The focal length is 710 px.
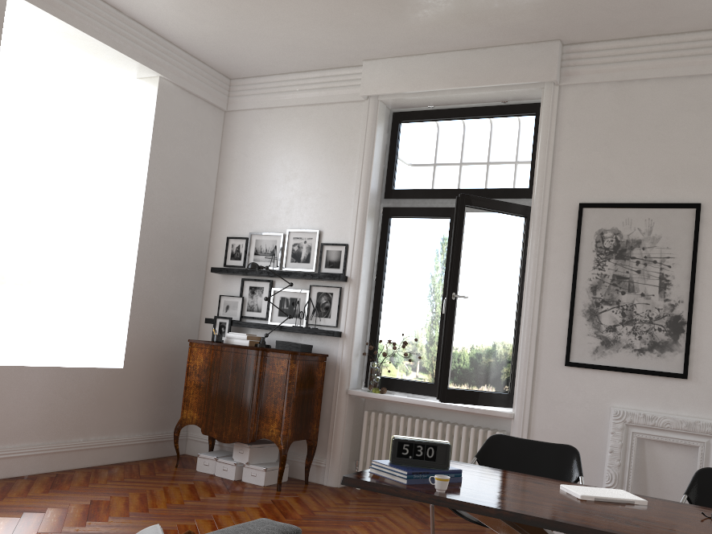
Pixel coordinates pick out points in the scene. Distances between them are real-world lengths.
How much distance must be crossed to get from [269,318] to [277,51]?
100 inches

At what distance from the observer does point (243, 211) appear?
24.3 feet

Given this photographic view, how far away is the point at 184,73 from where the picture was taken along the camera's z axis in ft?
23.1

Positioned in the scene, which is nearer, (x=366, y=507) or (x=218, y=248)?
(x=366, y=507)

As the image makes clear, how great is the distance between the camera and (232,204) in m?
7.48

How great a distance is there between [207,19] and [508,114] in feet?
9.16

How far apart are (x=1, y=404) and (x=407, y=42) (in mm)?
4491

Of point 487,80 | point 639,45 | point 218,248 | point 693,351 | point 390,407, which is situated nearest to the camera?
point 693,351

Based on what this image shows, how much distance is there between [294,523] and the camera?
16.6ft

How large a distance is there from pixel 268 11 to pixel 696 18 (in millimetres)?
3310

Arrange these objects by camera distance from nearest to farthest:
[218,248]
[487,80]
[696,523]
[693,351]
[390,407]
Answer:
[696,523] → [693,351] → [487,80] → [390,407] → [218,248]

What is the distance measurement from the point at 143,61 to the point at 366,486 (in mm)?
4924

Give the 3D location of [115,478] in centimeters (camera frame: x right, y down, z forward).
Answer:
(-202, 177, 586)

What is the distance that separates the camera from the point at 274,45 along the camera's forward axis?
6.69 metres

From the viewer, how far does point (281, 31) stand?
6.37 meters

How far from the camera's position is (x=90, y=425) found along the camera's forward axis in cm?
620

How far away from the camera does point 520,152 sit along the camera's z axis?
6448 mm

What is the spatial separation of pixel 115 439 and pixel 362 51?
4.22 meters

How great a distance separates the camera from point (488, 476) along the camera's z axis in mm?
3533

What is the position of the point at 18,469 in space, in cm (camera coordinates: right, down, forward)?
(-268, 160, 553)

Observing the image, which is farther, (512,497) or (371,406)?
(371,406)

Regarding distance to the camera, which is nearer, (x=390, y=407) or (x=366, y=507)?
(x=366, y=507)

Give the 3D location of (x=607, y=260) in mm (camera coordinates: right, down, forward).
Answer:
(1981, -45, 5688)
